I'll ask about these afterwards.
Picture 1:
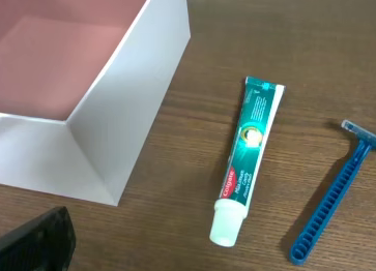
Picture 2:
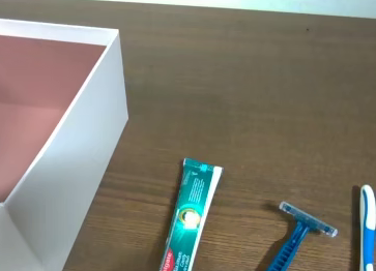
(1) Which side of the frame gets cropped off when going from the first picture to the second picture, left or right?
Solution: Left.
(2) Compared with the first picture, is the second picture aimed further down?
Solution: No.
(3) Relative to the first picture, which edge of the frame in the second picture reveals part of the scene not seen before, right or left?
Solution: Right.
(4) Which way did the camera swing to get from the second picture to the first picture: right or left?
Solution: Left.
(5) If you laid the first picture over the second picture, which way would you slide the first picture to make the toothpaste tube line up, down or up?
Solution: Down.
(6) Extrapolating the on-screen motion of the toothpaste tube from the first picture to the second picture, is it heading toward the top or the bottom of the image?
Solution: The bottom.
